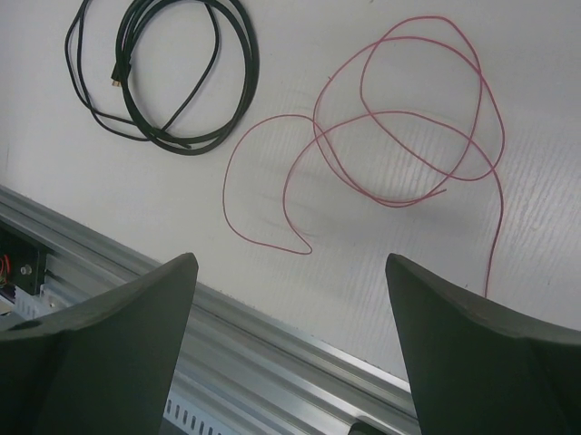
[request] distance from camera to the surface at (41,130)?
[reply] Around 42.2 centimeters.
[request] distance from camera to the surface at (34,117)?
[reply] Around 42.5 centimeters.
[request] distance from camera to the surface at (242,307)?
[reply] Around 32.5 centimeters.
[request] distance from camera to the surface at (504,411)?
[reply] Around 6.9 centimeters.
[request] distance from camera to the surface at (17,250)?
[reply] Around 45.0 centimeters.
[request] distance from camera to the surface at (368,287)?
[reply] Around 27.2 centimeters.
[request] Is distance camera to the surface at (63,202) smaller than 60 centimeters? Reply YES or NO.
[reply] YES.
